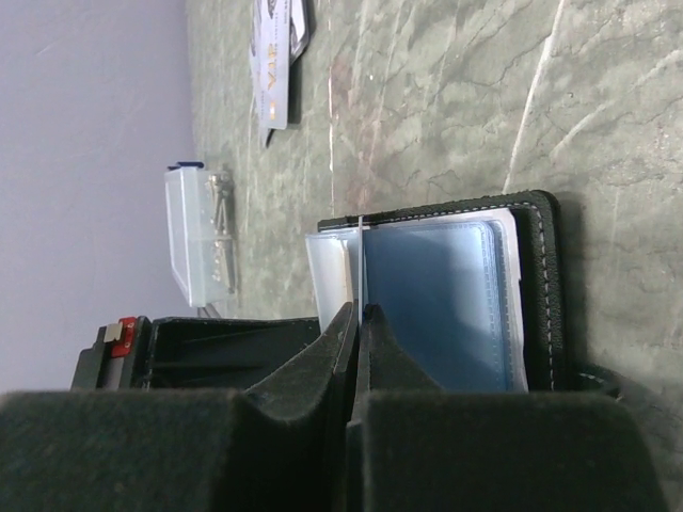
How far does the surface at (177, 414) lie from the point of view of this shot in mm? -> 33 mm
How far into the scene is the surface at (303, 188), counting from the camera in mm? -> 275 mm
Please tell me the depth of the surface at (485, 280) as seen from the camera. Measure in mm. -> 119 mm
Find the depth of the surface at (251, 382). Measure in mm. -> 213 mm
If I'm looking through this camera, how far away is the surface at (139, 458) in mm? -> 31 mm
Where along the depth axis is the surface at (220, 292), counting from the camera in mm? -> 475 mm
What's the as-the-crow-flies distance from the surface at (303, 188) to the surface at (251, 382) in mm? -> 116 mm
What's the distance to the surface at (164, 50) from the camera position in mm? -> 679 mm
